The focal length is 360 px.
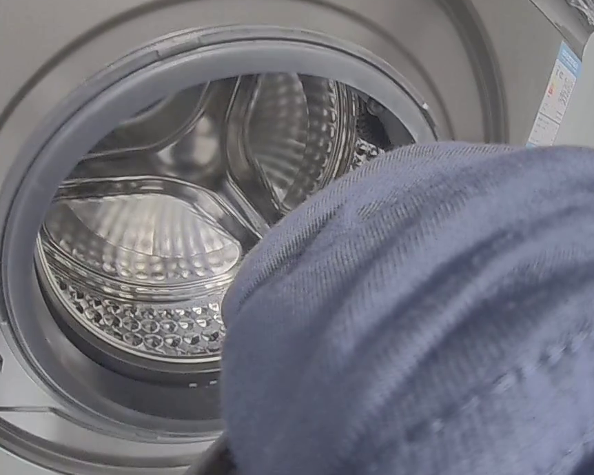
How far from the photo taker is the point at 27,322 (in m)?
0.174

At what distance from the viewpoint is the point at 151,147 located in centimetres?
42.9

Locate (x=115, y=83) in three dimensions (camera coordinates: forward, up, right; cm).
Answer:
(13.6, 6.2, -7.9)

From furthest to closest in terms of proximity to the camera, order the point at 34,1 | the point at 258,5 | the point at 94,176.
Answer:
1. the point at 94,176
2. the point at 258,5
3. the point at 34,1

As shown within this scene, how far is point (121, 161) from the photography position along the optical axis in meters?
0.427

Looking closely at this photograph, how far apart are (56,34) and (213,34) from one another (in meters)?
0.068

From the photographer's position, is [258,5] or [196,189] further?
[196,189]

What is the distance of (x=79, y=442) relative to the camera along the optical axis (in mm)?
238

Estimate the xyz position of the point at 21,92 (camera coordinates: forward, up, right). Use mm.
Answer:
(124, 56, -119)

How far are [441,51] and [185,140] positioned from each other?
1.110 feet

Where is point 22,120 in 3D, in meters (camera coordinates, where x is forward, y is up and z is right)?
(0.129, 0.045, -0.120)

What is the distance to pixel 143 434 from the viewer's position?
0.257m

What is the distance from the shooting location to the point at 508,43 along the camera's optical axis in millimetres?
211

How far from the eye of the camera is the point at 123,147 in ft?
1.366

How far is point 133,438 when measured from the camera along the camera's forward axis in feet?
0.835

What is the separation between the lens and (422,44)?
0.633 ft

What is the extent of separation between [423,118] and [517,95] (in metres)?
0.108

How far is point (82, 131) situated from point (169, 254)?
0.383 m

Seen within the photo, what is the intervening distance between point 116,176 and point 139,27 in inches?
13.61

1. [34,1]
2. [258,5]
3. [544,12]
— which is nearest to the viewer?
[34,1]

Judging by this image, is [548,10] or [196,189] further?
[196,189]

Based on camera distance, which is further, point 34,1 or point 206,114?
point 206,114

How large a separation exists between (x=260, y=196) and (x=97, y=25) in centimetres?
40.9
